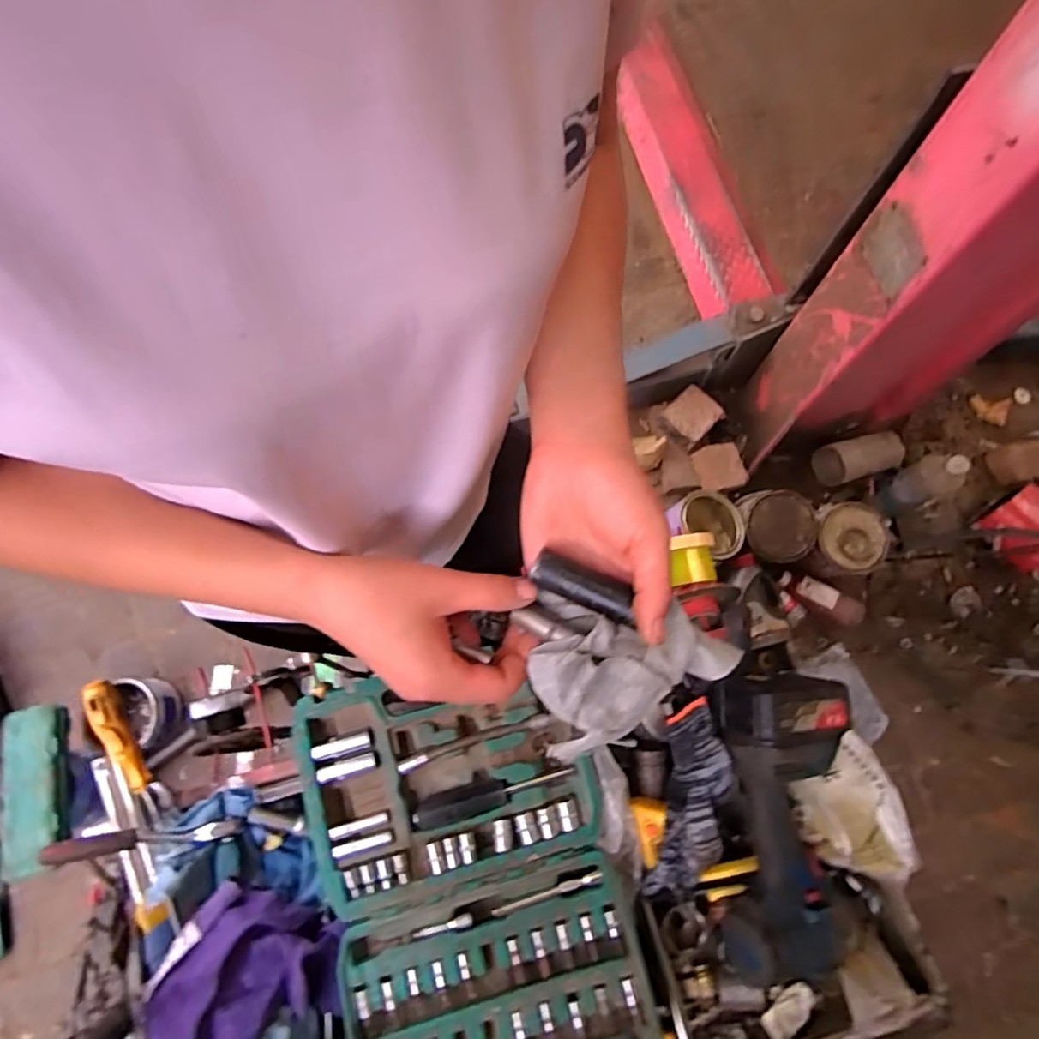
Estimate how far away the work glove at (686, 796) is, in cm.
54.1
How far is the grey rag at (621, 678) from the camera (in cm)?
32.4
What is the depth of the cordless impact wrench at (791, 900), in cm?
52.0
